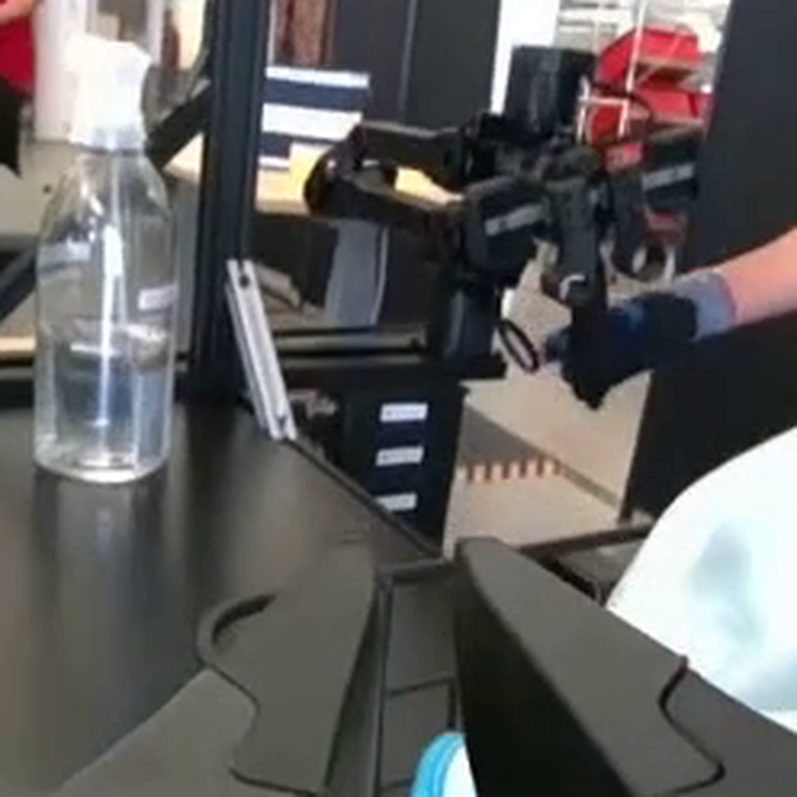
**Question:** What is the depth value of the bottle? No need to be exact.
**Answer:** 0.60 m

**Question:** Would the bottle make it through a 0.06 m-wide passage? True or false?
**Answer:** false

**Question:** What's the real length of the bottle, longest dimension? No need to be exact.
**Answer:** 0.26 m

